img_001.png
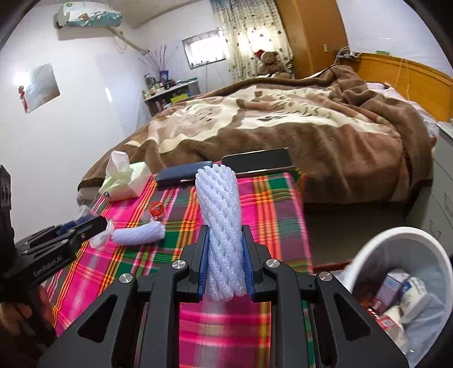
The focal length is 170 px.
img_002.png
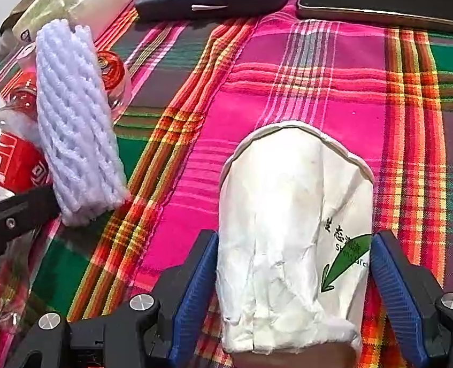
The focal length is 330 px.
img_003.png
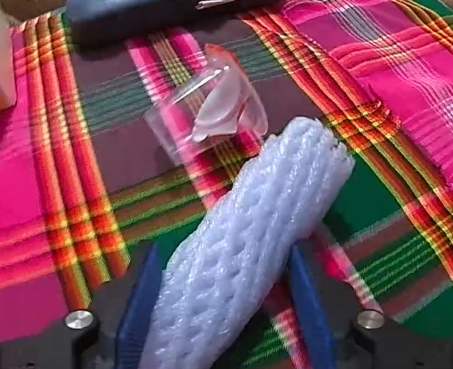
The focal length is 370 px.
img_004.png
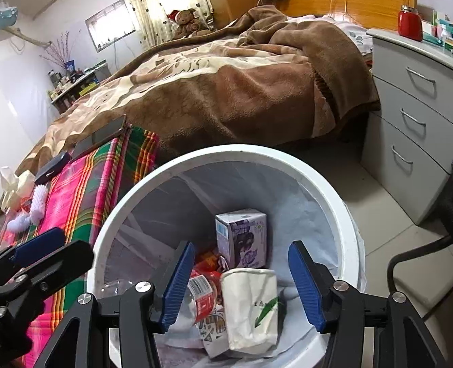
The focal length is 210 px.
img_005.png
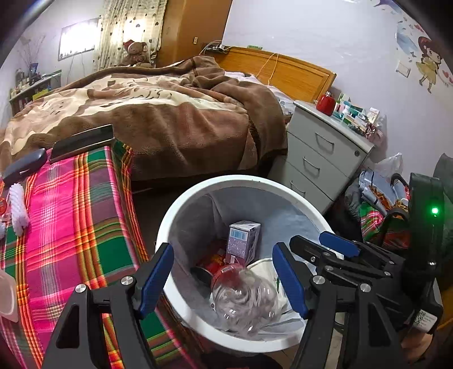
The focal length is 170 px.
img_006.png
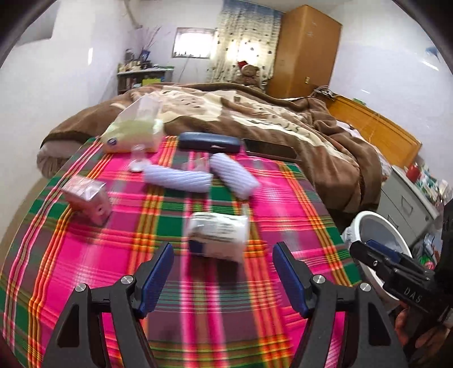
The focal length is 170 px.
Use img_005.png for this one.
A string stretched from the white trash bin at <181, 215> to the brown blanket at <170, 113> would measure 47.3cm.
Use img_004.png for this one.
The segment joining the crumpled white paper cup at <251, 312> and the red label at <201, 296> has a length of 5.0cm.
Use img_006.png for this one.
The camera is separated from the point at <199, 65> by 196.9cm.
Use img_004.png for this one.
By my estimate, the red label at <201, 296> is 18.3cm from the camera.
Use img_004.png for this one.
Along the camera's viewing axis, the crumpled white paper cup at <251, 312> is 17.2cm out.
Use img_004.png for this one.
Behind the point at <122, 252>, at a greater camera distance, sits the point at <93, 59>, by 169.9cm.
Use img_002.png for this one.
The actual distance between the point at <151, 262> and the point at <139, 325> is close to 7.0cm.
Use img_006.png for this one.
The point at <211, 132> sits 54.0cm from the camera.
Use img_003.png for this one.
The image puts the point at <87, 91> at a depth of 18.5cm.
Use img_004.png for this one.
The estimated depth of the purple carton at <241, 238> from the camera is 22.1cm.
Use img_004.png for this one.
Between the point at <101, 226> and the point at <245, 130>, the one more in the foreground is the point at <101, 226>.
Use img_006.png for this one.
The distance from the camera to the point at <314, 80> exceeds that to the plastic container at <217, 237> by 135.2cm.
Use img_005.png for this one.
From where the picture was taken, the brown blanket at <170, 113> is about 53.4cm away.
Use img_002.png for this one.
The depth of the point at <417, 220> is 11.6cm.
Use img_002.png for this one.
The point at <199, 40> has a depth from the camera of 23.2cm.
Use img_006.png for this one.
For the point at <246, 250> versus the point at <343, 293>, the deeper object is the point at <246, 250>.
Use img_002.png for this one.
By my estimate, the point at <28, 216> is 13.7cm from the camera.
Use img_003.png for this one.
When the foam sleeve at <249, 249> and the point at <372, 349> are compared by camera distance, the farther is the foam sleeve at <249, 249>.
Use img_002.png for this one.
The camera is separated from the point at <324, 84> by 17.1cm.
